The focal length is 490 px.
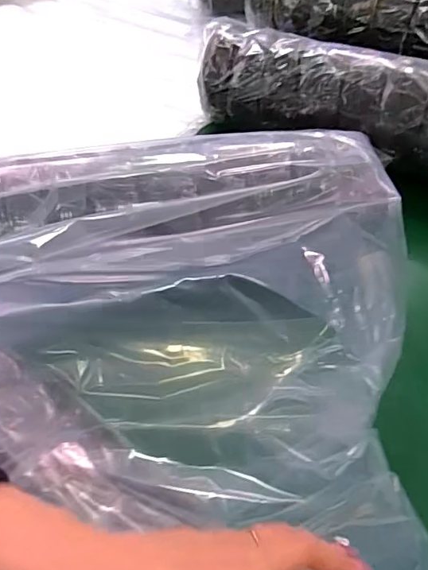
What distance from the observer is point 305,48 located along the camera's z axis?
84.0cm

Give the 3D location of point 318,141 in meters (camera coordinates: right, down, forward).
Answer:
(0.149, -0.207, 0.686)

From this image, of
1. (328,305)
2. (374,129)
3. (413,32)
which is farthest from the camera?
(413,32)

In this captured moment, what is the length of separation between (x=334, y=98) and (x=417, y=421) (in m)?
0.526

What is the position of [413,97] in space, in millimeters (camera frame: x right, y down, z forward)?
(321, -305, 772)

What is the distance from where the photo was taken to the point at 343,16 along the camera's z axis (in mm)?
1022

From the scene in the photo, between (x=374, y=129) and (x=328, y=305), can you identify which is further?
(x=374, y=129)

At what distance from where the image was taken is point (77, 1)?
1.427m

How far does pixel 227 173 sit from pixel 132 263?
0.561 feet

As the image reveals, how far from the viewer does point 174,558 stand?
0.838 ft

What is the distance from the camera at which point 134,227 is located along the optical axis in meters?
0.622

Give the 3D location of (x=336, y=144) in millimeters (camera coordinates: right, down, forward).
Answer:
(177, -205, 694)

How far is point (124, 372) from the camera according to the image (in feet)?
2.253

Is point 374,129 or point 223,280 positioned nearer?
point 223,280

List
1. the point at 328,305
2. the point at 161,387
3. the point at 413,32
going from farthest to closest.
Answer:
the point at 413,32, the point at 161,387, the point at 328,305

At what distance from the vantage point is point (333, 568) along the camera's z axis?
0.932 feet

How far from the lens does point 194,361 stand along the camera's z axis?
2.249 ft

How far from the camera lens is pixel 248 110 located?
2.934ft

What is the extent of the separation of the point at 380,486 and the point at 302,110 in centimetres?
62.5

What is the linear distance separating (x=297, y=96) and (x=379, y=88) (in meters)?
0.136

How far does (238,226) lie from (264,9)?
73.7cm

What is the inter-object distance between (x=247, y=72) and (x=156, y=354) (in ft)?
1.729

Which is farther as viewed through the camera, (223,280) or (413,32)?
(413,32)
